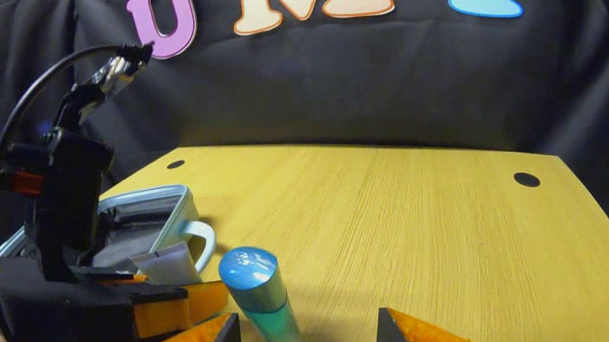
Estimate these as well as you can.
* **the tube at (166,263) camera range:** 0.20 m.
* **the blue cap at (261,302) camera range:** 0.15 m.
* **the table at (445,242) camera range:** 0.33 m.
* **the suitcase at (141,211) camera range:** 0.44 m.
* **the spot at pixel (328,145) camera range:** 0.71 m.
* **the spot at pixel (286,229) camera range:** 0.41 m.
